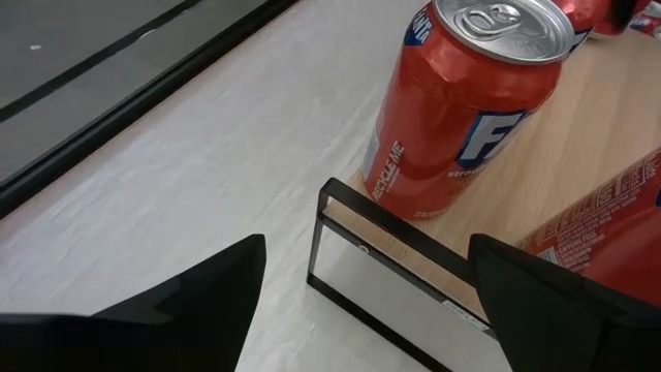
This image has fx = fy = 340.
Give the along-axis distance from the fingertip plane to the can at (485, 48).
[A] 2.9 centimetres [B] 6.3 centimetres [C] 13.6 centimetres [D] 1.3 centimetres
[A]
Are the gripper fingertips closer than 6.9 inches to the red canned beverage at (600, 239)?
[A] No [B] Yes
[B]
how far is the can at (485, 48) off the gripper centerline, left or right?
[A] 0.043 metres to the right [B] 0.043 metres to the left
[A]
